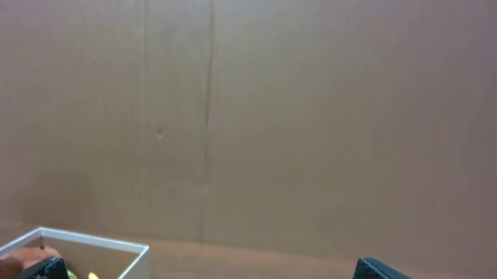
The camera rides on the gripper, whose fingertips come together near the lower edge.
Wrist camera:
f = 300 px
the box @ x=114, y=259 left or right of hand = left
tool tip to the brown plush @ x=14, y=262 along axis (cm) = 20.9
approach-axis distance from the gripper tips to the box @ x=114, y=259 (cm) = 26.9
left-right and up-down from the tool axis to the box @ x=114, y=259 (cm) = left by 13.5; down by 23.5
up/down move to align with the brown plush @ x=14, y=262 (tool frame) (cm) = down by 18.9
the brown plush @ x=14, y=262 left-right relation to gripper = left
